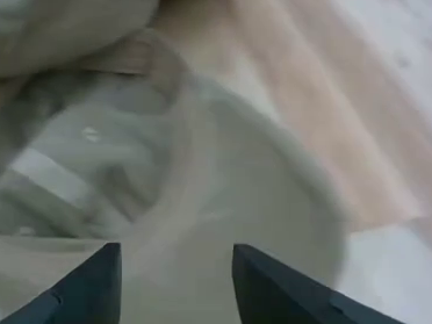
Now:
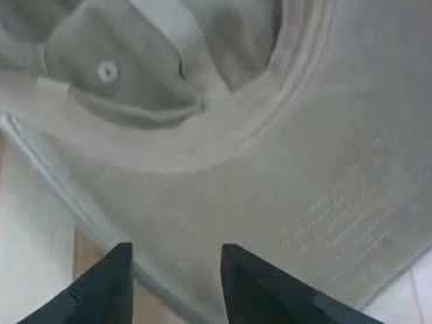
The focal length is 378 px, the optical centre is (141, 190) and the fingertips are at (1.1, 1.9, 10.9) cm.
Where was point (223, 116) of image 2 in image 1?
[128, 240]
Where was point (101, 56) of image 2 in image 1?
[17, 223]
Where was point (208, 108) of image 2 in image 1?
[113, 238]
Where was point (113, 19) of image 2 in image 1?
[21, 195]
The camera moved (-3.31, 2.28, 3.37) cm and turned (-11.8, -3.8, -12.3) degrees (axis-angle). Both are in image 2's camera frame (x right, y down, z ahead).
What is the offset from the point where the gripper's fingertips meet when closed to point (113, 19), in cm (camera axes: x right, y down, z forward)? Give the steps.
In image 1: (21, 195)
Lens distortion: small
Without the rotation = (21, 195) rotated by (11.8, 3.8, 12.3) degrees = (55, 94)
Shift in y = 94 - 19 = 75 px
Pixels from centre = 94 - 190 = -96 px
Depth = (focal length · move down - pixels from centre · move ahead) / shift = (378 · 2.28 - (-96) · 3.37) / 75 = (861.84 - (-323.52)) / 75 = 1185.36 / 75 = 15.8 cm
Right of the camera = (x - centre x) · depth / focal length = (113 - 141) · 15.8 / 378 = -1.2 cm
Down from the camera = (y - centre y) · depth / focal length = (19 - 190) · 15.8 / 378 = -7.1 cm
Offset = (right, down, depth) - fingertips = (-1.2, -7.1, 15.8) - (1.1, 1.9, 10.9) = (-2.3, -9.0, 4.9) cm
If I closed now, would that point be between the fingertips? no
